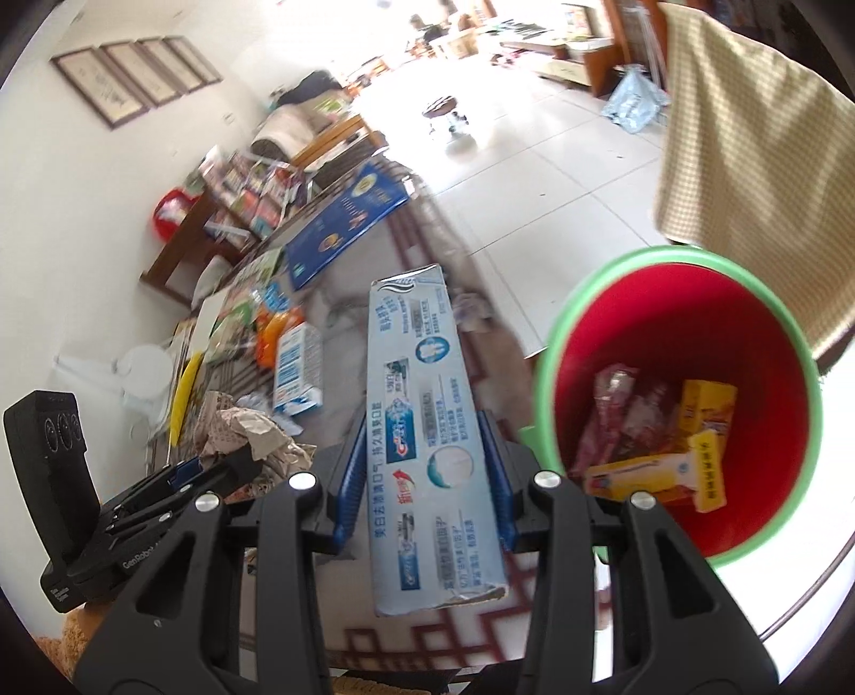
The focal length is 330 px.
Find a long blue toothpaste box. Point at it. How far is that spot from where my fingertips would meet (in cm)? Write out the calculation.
Where the fingertips would meet: at (427, 426), depth: about 12.9 cm
Long blue toothpaste box: at (432, 517), depth: about 8.3 cm
Ahead = object depth - fingertip depth = 8.3 - 12.9 = -4.6 cm
Right of the fingertips: about 0.1 cm
Down from the fingertips: about 1.5 cm
Straight-line distance = sqrt(ahead^2 + right^2 + down^2) = sqrt((-4.6)^2 + 0.1^2 + 1.5^2) = 4.8 cm
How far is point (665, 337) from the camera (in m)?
0.264
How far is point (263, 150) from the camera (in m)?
1.676
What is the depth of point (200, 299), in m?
0.877
